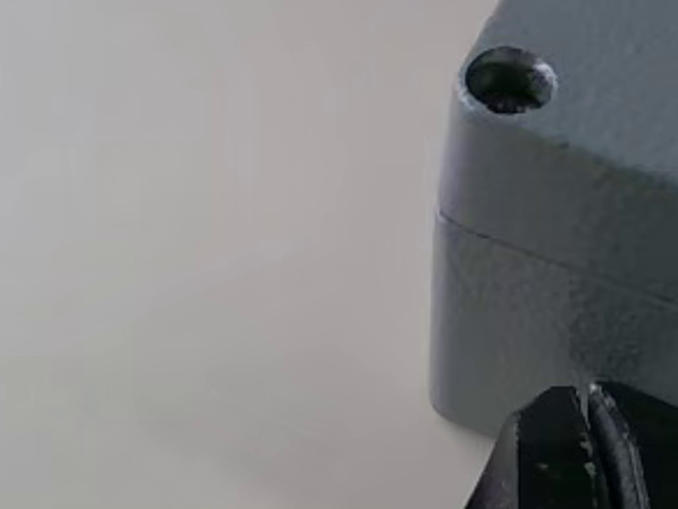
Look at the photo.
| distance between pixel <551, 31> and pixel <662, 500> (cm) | 4.1 |
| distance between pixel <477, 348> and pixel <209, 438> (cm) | 3.7 |
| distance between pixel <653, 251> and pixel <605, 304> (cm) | 0.9 |
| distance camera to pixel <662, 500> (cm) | 6.8 |
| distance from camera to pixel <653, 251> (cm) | 7.4 |
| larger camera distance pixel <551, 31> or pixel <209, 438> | pixel <209, 438> |
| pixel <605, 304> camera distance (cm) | 8.2 |
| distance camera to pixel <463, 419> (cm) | 11.3 |
